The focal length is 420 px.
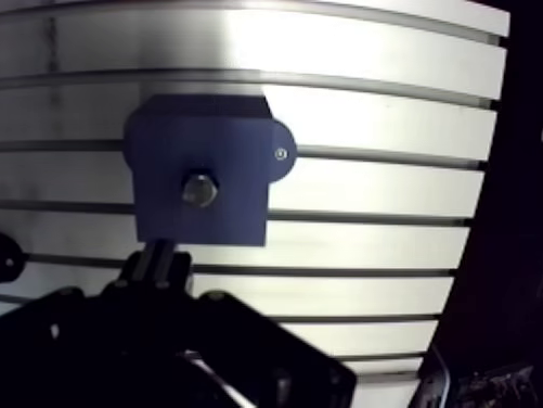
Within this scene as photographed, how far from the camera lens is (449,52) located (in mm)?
263

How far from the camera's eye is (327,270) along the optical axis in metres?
0.338

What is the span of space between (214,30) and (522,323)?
203.4 cm

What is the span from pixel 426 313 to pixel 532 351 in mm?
2001

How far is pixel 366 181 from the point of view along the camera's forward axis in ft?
0.987

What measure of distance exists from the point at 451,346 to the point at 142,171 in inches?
71.98

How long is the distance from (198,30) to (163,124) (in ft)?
0.277

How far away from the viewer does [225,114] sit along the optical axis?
0.210 metres

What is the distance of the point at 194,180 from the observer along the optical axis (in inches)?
8.22

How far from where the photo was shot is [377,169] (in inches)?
11.72

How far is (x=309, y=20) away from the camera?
9.87 inches

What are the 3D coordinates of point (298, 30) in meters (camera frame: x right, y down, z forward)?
(0.019, -0.112, 0.253)

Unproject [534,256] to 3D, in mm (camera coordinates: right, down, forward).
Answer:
(1154, 218, 1536)

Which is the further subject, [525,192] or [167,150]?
[525,192]

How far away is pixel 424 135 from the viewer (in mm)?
288

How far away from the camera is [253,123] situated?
20.7 cm

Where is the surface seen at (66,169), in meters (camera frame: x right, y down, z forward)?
(-0.151, -0.026, 0.281)

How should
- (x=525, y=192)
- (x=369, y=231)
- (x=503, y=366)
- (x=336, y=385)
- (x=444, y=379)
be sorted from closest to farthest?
(x=336, y=385) < (x=369, y=231) < (x=444, y=379) < (x=525, y=192) < (x=503, y=366)

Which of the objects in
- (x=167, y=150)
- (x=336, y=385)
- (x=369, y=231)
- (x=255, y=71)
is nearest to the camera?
(x=336, y=385)

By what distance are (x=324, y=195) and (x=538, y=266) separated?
68.34 inches

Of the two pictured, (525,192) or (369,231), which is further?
(525,192)

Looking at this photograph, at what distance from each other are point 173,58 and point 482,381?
2072 mm

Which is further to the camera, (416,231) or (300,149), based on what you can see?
(416,231)
